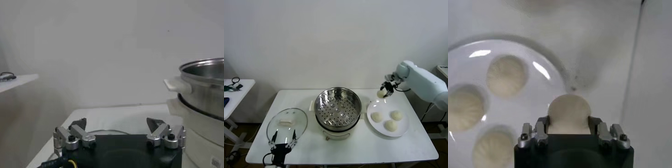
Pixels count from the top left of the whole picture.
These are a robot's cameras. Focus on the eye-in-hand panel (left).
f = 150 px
Which is farther away in this picture, pixel (26,115) or the steamer located at (219,89)? Answer in a sentence.
Answer:
Comparing how far pixel (26,115) and the steamer located at (219,89) are from the camera, the farther is pixel (26,115).
Please compute the straight-line distance between the steamer located at (219,89) and pixel (89,8). Measure in cm. Answer in a sentence.
Answer:
Between the steamer located at (219,89) and pixel (89,8), the distance is 59.0 cm.
What's the depth of pixel (222,142) in this frame (cm)? Answer in a sentence.
Answer:
Looking through the camera, pixel (222,142) is about 27.2 cm away.
Depth to pixel (4,102), please. Measure in cm. Answer in a sentence.
Answer:
From the viewpoint of this photo, pixel (4,102) is 82.6 cm away.
What's the z-distance of pixel (201,138) from the camera (cm)? Answer in a sentence.
Answer:
Relative to the camera, pixel (201,138) sits at a depth of 31.2 cm.
